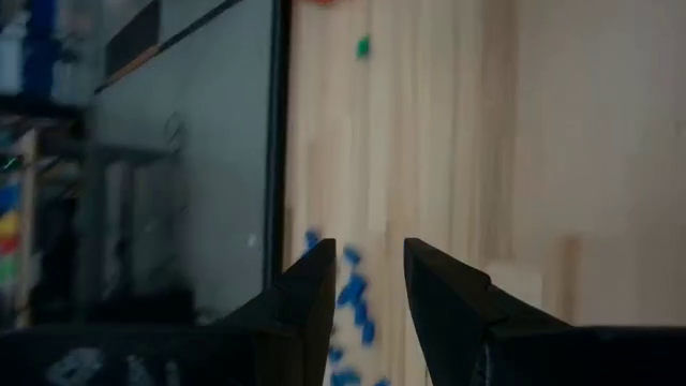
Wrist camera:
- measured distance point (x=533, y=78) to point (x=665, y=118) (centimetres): 8
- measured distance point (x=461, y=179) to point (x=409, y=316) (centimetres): 13
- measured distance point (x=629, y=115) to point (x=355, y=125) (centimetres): 23
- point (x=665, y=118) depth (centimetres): 21
